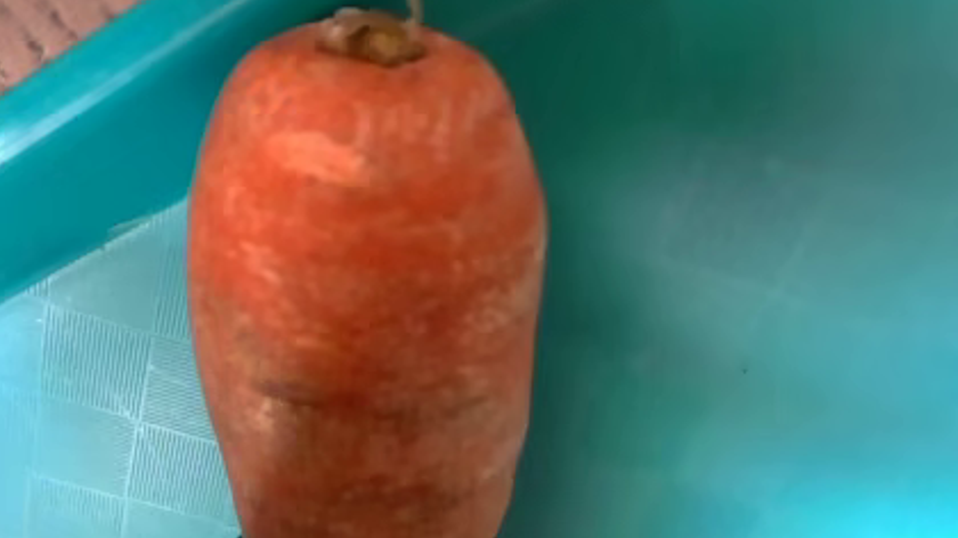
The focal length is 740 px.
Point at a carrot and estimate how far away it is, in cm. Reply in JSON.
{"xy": [366, 238], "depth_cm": 5.7}
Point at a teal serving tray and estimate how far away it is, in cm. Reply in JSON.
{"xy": [797, 64], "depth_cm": 7.1}
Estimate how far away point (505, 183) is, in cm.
6.0
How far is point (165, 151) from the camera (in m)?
0.078
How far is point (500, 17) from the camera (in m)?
0.071
